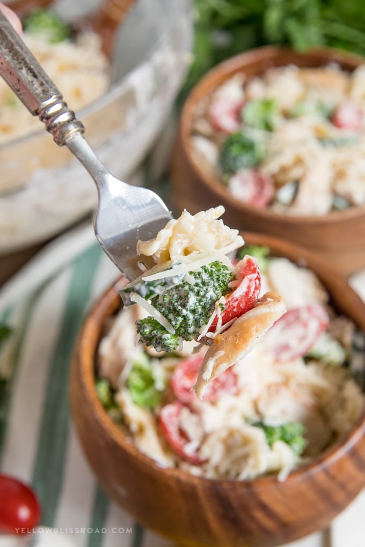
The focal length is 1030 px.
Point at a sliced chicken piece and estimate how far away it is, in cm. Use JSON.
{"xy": [239, 339], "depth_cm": 34.5}
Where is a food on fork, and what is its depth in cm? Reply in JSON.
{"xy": [202, 293], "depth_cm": 35.5}
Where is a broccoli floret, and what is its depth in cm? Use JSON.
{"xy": [187, 306], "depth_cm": 35.6}
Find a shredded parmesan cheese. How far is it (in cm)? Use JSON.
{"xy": [189, 267], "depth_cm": 35.1}
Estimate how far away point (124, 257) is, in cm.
37.5
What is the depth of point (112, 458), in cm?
43.8
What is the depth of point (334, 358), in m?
0.474
